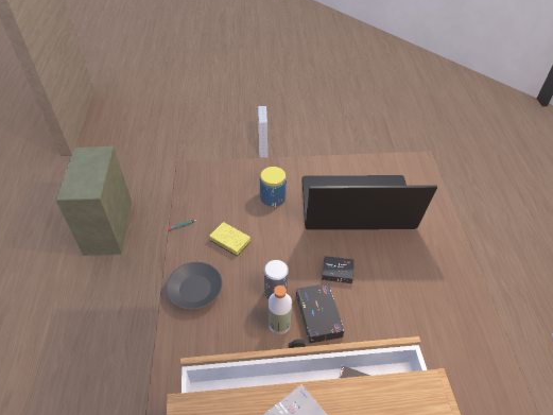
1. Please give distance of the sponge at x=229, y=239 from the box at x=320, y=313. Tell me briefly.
Around 0.37 m, point to point.
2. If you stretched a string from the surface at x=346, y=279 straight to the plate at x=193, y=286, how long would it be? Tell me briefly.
~0.44 m
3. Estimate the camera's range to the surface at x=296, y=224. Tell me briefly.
1.55 m, roughly.
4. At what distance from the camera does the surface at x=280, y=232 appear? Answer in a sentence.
It's about 1.53 m away.
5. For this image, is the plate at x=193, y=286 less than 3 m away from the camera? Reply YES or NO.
YES
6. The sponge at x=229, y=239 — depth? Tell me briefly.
Depth: 1.48 m.
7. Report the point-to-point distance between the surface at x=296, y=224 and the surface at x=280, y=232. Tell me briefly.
Looks like 0.06 m.
